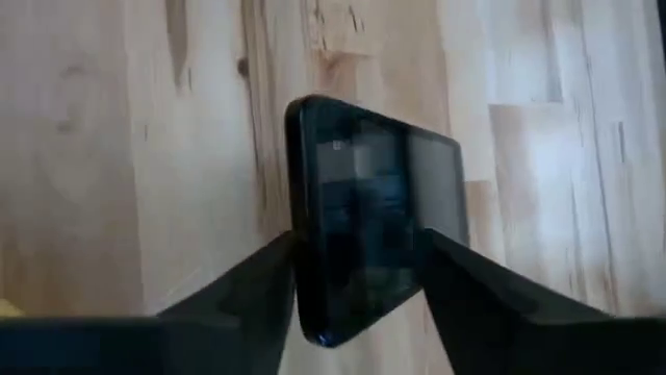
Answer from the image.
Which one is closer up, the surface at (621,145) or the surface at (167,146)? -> the surface at (167,146)
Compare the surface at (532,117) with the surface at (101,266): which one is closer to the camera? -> the surface at (101,266)
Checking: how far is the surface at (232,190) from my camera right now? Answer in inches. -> 6.2 inches
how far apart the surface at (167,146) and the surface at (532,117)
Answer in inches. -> 9.5 inches
